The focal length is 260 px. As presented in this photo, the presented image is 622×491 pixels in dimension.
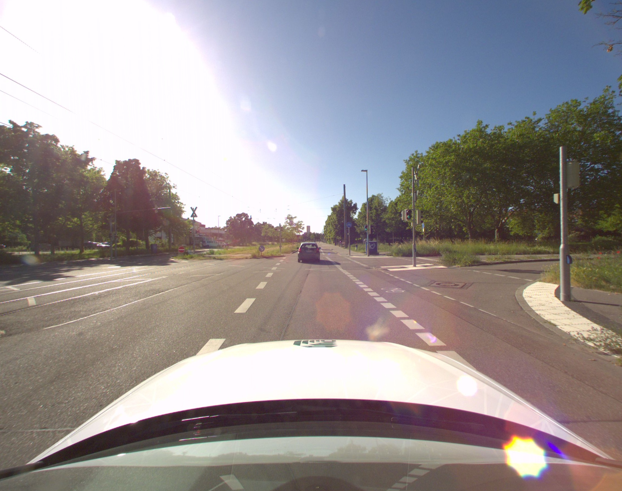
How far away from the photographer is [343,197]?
5502cm

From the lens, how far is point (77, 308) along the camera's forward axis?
252 inches

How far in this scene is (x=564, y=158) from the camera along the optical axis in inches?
229

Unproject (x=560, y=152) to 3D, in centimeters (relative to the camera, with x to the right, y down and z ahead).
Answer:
(567, -210, 586)

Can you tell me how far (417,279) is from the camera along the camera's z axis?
1004 cm

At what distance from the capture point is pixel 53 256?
3163 centimetres

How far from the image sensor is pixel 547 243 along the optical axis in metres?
25.1

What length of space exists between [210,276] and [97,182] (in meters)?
32.1

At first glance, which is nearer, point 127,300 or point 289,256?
point 127,300

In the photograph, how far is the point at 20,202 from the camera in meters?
22.7

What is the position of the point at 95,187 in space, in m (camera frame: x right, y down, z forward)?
(-27.75, -7.41, 33.44)

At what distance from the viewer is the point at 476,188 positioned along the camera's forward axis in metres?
26.3

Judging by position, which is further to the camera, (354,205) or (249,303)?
(354,205)

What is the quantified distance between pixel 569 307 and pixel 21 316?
38.1ft

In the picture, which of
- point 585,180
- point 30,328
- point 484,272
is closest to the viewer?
point 30,328

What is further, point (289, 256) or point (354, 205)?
point (354, 205)

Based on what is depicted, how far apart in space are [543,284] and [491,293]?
225cm

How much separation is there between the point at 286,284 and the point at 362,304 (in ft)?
13.0

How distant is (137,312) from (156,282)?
16.8 feet

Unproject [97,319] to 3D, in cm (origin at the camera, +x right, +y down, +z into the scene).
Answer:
(-434, 149, 533)

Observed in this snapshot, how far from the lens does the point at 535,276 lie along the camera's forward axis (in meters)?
9.18

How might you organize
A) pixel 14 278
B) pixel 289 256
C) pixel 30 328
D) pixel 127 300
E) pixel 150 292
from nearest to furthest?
pixel 30 328 → pixel 127 300 → pixel 150 292 → pixel 14 278 → pixel 289 256

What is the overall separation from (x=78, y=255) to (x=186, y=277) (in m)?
33.7
